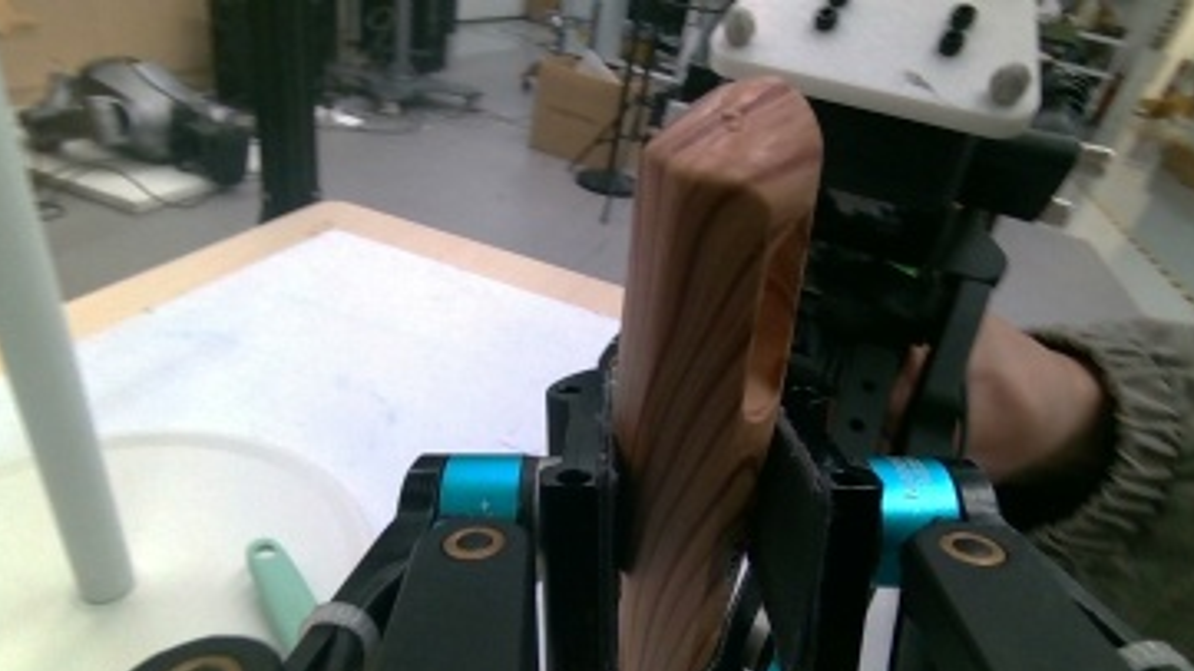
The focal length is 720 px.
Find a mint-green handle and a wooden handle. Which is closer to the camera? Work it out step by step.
Mint-green handle: pixel (289, 603), depth ~ 28.1 cm
Wooden handle: pixel (732, 166), depth ~ 6.7 cm
Comparison: 6.7 < 28.1
Closer: wooden handle
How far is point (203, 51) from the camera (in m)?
2.615
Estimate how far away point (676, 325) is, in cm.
7.6
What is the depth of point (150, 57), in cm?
241.6
